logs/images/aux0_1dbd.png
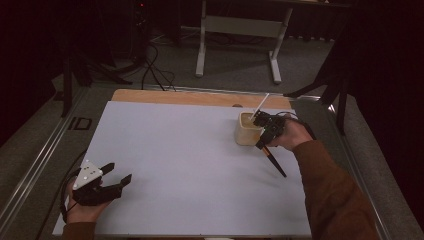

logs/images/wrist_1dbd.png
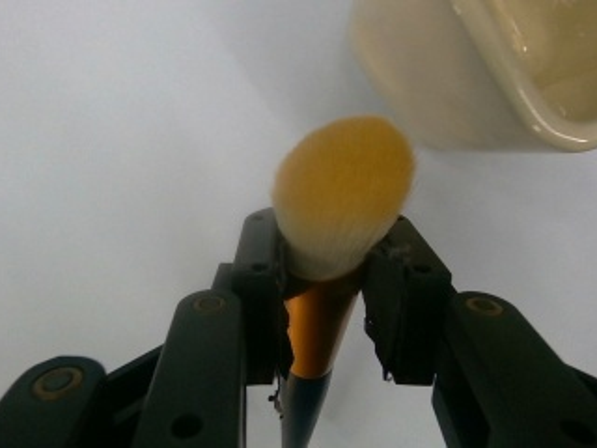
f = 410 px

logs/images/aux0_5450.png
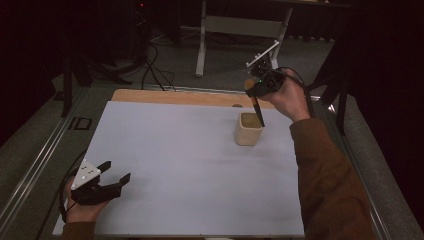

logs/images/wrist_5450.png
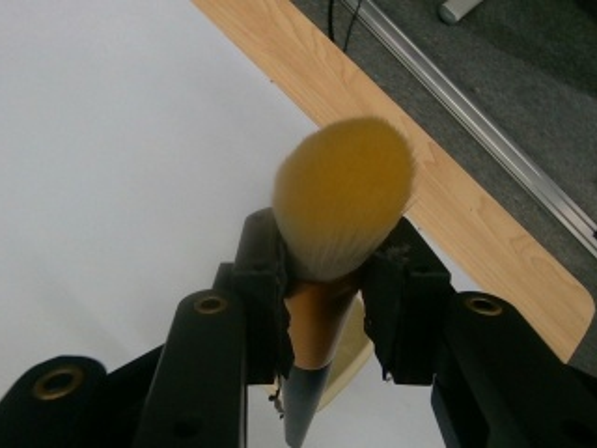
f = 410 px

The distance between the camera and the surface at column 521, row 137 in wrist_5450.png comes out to 126.5 cm.
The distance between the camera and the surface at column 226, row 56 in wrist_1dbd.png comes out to 19.7 cm.
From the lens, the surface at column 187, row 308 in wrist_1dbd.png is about 7.1 cm away.
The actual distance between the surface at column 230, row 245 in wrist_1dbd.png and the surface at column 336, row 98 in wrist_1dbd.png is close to 9.3 cm.
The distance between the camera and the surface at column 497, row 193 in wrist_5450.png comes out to 120.9 cm.
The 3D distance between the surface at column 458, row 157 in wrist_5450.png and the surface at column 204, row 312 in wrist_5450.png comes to 125.6 cm.
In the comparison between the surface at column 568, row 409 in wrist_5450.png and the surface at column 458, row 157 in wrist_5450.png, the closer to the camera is the surface at column 568, row 409 in wrist_5450.png.
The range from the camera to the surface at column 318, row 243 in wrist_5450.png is 8.1 cm.
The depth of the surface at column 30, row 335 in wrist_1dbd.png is 21.8 cm.
